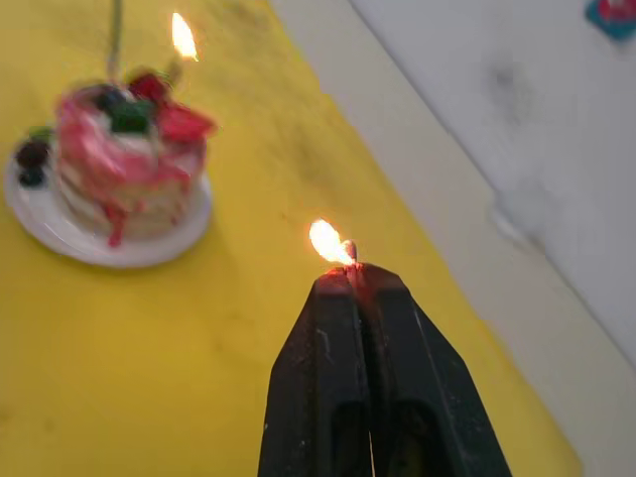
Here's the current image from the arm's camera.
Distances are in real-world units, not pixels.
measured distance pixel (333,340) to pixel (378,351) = 0.3 inches
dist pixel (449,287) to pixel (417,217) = 4.0 inches
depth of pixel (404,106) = 25.2 inches
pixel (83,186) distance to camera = 8.5 inches
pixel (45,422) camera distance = 7.4 inches
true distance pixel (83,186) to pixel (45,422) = 4.8 inches
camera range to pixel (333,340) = 2.7 inches
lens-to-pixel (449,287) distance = 16.4 inches
